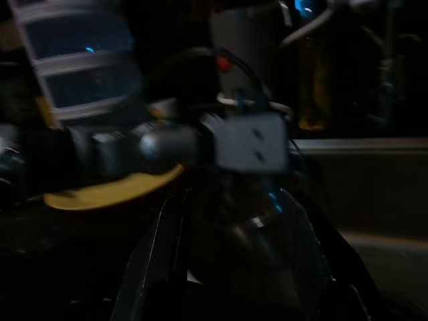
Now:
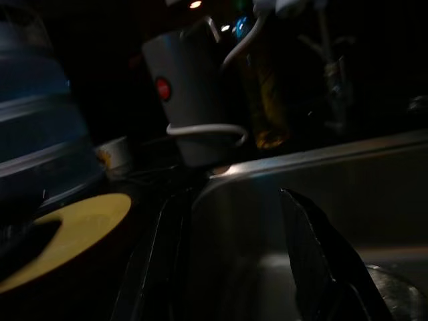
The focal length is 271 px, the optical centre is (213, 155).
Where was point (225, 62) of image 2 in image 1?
[284, 43]
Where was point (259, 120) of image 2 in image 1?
[306, 103]
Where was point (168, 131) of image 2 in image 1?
[219, 99]
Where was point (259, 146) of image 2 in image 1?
[301, 126]
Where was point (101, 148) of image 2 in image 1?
[153, 106]
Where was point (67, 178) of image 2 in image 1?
[123, 128]
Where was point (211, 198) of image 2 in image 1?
hidden
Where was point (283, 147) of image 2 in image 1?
[323, 131]
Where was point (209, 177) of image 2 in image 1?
hidden
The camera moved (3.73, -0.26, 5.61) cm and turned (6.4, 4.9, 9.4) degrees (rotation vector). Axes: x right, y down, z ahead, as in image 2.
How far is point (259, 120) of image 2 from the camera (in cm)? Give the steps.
Same point in image 1: (306, 103)
Lens distortion: small
Without the rotation = (306, 103) rotated by (-6.4, -4.9, -9.4) degrees = (273, 123)
Shift in x = 273 - 259 = 14 px
Pixels from centre = 273 - 213 = 60 px
Depth = (focal length · move right - pixels from centre · move ahead) / shift = (271 · 3.73 - 60 · 5.61) / 14 = (1010.83 - 336.6) / 14 = 674.23 / 14 = 48.2 cm
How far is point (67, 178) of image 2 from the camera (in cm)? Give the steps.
Same point in image 1: (123, 128)
Lens distortion: small
Without the rotation = (123, 128) rotated by (-6.4, -4.9, -9.4) degrees = (96, 175)
Shift in x = 96 - 67 = 29 px
Pixels from centre = 96 - 213 = -117 px
Depth = (focal length · move right - pixels from centre · move ahead) / shift = (271 · 3.73 - (-117) · 5.61) / 29 = (1010.83 - (-656.37)) / 29 = 1667.2 / 29 = 57.5 cm
